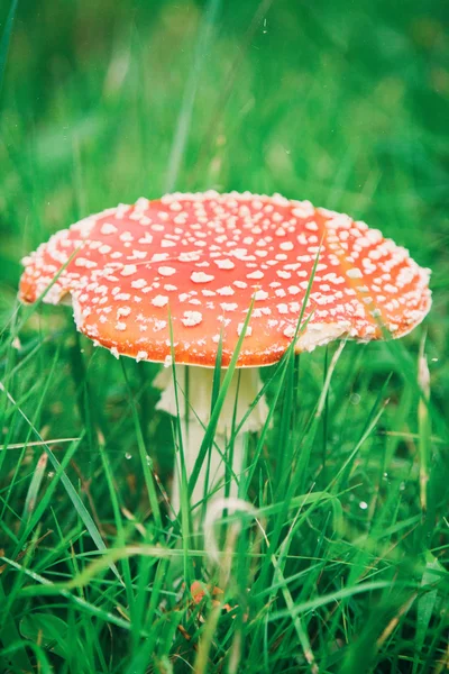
The amanita mushroom @ (219,290) is how far from the camera? ~27 cm
What is the depth value of the surface at (359,326)? ~27 cm
please estimate depth for the blade of grass crossing mushroom cap @ (220,403) ~25 cm
Give me the range from the camera to the mushroom stem. ~33 cm
Are the camera and the surface at (374,290) separated by more than 63 cm? (Y/N) N
